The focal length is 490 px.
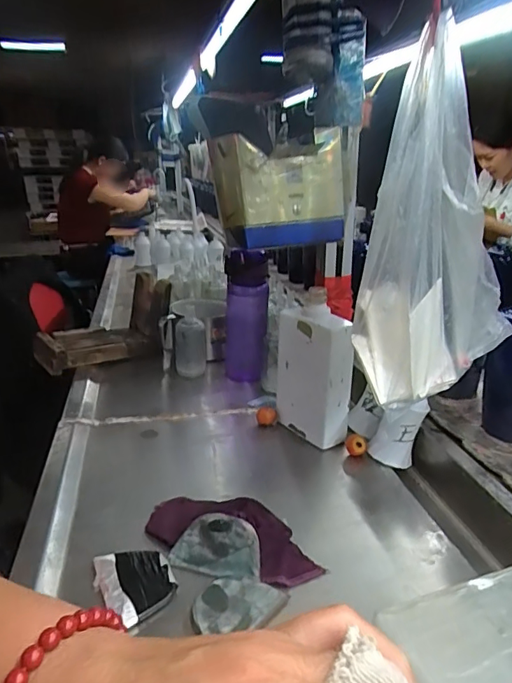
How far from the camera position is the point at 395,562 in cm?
48.3

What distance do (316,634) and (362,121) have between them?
0.593 m

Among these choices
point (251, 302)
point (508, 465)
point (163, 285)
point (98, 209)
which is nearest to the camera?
point (508, 465)

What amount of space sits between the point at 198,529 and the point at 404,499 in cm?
25.1

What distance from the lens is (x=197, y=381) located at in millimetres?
875

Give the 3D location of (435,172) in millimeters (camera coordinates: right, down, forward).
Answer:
(163, -153, 441)

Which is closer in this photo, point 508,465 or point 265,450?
point 508,465

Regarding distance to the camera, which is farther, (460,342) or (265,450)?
(265,450)

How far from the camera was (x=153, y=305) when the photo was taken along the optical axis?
1009 millimetres

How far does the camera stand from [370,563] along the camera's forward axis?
1.577 ft

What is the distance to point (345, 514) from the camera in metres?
0.558

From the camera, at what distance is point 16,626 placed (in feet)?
0.688

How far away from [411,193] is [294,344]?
11.44 inches

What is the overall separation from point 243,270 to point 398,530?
46.2 centimetres

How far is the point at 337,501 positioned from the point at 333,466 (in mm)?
70

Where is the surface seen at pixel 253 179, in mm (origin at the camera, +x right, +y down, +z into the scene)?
(-3, -190, 573)

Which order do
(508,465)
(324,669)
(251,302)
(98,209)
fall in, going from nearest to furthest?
(324,669), (508,465), (251,302), (98,209)

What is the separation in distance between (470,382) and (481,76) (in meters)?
1.647

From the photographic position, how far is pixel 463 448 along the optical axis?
0.611 metres

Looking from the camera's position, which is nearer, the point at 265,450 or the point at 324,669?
the point at 324,669

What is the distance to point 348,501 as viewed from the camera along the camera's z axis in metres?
0.582

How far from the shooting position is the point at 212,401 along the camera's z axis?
82.1cm

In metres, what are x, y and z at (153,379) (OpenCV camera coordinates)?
(-0.186, 0.068, 0.903)
